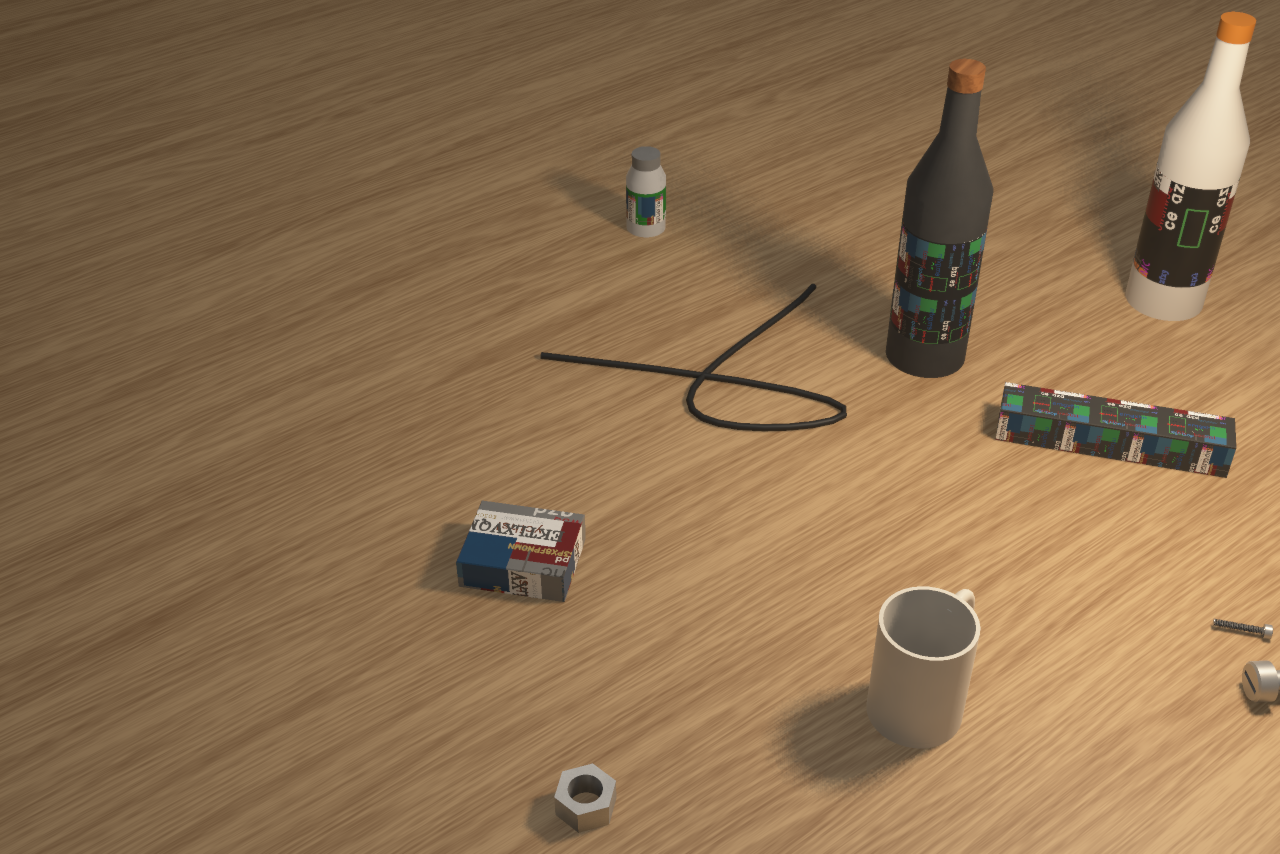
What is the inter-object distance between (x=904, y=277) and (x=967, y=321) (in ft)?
0.254

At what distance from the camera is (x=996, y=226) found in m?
1.637

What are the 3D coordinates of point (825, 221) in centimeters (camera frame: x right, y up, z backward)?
(20.2, 22.3, -164.6)

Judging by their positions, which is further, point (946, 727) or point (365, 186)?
point (365, 186)

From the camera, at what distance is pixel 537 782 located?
42.32 inches

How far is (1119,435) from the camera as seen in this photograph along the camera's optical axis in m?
1.323

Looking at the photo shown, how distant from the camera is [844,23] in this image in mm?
2026

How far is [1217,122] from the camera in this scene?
1.376 meters

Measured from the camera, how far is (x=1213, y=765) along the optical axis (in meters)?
1.085

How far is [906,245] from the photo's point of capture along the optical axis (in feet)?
4.477

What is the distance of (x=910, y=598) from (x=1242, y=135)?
0.605 metres

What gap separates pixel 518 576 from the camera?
3.939 ft

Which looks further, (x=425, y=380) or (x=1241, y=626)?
(x=425, y=380)

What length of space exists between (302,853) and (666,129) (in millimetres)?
1041

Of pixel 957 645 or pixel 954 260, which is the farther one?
pixel 954 260

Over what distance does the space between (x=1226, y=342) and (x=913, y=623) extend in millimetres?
567

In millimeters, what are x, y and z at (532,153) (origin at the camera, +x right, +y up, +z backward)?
(-125, 318, -1761)
